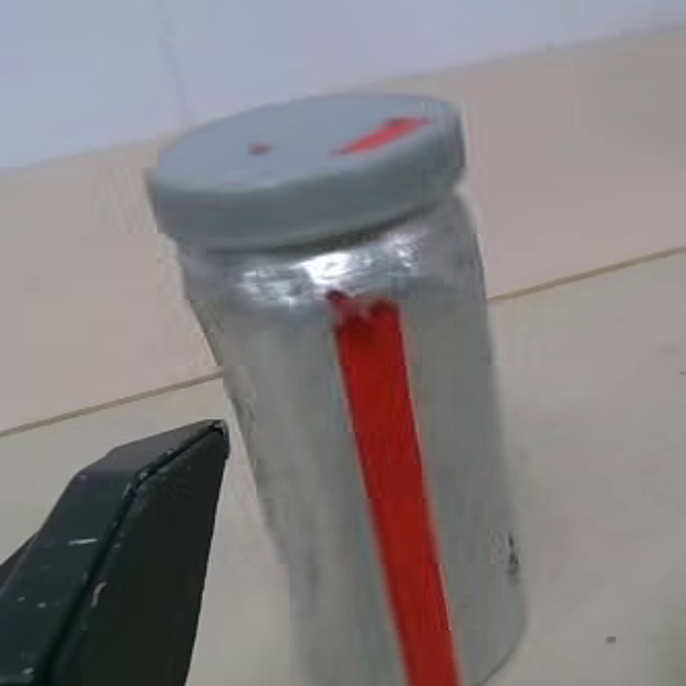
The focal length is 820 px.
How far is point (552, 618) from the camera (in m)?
0.18
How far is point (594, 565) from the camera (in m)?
0.19
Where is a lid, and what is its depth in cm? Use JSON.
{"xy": [304, 170], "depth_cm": 10.5}
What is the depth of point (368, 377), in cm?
11.7
